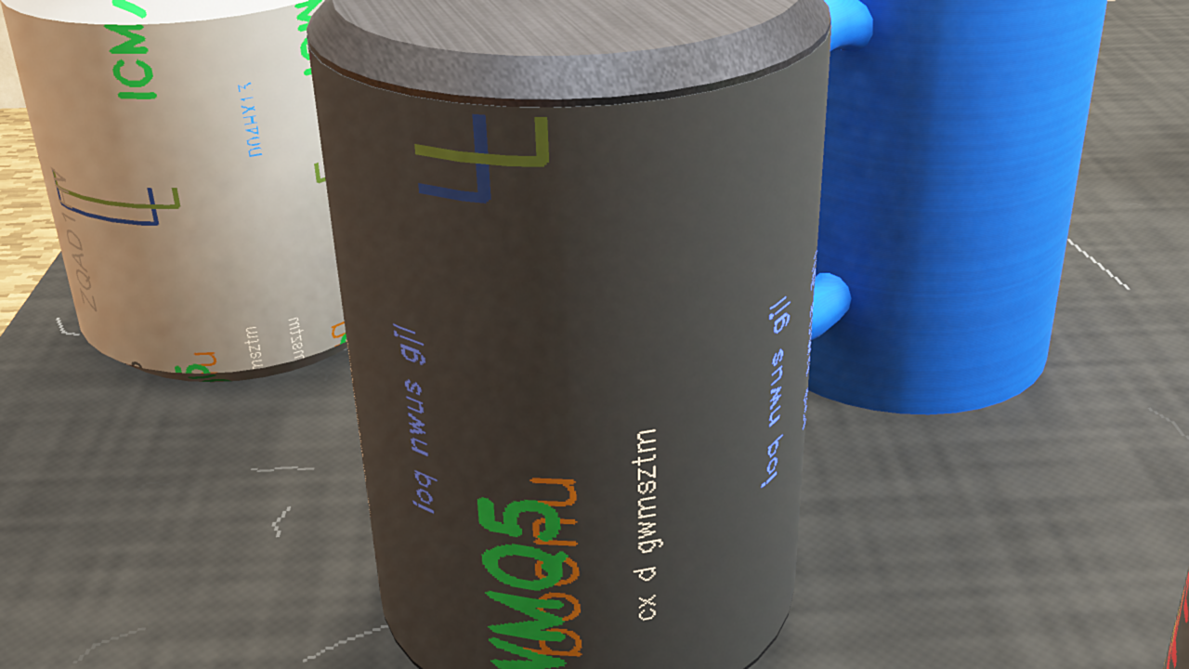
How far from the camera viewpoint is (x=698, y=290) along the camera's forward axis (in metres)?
0.175

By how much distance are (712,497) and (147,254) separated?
0.498ft

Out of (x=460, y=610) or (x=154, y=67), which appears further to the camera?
(x=154, y=67)

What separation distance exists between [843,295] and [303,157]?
0.119 m

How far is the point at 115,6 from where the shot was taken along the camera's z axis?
0.860ft

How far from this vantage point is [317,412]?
29.6 cm

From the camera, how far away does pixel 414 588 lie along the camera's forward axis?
210mm

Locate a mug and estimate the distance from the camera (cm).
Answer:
(947, 197), 26.4 cm

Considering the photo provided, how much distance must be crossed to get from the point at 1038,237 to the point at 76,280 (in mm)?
212

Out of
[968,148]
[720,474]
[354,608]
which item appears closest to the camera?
[720,474]

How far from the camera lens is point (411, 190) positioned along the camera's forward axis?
170 millimetres

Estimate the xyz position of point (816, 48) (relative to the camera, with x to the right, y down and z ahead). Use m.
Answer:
(0.029, -0.038, 0.176)

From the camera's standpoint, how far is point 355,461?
279 mm

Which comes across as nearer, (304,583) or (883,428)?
(304,583)

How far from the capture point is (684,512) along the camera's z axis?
0.192 m

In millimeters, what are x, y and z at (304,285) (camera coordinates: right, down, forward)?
(-65, -11, 297)

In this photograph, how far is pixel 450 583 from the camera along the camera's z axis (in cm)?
20.2
